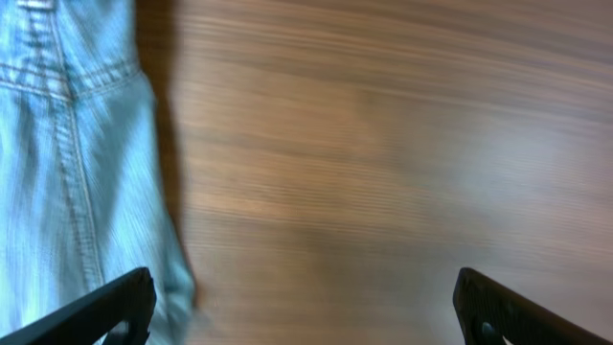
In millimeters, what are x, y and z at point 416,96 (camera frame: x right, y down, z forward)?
(75, -53, 215)

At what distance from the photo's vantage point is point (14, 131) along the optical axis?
18.1cm

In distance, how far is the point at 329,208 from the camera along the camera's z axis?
0.225m

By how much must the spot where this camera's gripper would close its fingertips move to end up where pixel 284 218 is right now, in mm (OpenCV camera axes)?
(-15, -2, 127)

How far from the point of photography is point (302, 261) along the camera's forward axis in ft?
0.755

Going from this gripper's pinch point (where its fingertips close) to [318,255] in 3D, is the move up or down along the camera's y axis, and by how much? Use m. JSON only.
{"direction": "down", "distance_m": 0.027}

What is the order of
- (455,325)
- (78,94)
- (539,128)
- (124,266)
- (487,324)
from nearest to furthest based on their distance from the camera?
(487,324) → (78,94) → (124,266) → (539,128) → (455,325)

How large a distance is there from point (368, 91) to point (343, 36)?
0.039 metres

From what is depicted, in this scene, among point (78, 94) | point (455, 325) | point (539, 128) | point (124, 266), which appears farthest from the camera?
point (455, 325)

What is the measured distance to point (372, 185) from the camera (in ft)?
0.737

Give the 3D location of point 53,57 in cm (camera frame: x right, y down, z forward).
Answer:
(-14.5, -6.7, 17.6)

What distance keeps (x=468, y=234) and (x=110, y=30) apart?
28.1 centimetres

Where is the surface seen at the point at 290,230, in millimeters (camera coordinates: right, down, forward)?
(-12, 41, 224)

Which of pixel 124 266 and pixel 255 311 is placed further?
pixel 255 311

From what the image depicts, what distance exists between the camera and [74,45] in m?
0.175

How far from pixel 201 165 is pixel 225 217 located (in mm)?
39

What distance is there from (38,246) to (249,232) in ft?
0.449

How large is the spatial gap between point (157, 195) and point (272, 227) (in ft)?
0.259

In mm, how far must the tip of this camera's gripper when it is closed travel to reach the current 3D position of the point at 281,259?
137

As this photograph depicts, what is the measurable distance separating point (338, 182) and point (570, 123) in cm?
18.4

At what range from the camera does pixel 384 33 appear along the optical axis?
0.204 meters

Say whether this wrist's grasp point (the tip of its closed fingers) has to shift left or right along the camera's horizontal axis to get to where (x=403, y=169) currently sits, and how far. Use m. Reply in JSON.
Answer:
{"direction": "right", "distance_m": 0.071}

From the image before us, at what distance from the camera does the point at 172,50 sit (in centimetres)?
19.1

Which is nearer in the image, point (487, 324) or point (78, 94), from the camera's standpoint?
point (487, 324)

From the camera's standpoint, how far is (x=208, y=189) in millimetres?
211

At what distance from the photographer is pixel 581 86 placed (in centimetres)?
22.9

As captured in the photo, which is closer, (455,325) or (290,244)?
(290,244)
